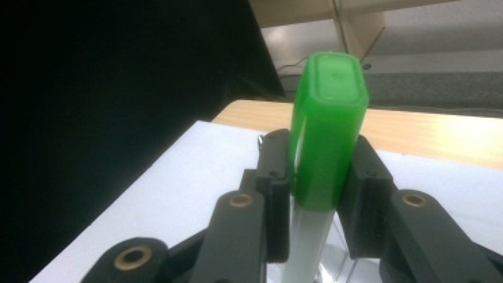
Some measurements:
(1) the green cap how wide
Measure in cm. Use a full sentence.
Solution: From the image, the width of the green cap is estimated at 1.8 centimetres.
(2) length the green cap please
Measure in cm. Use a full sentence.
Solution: The longest side of the green cap is approximately 4.6 centimetres.
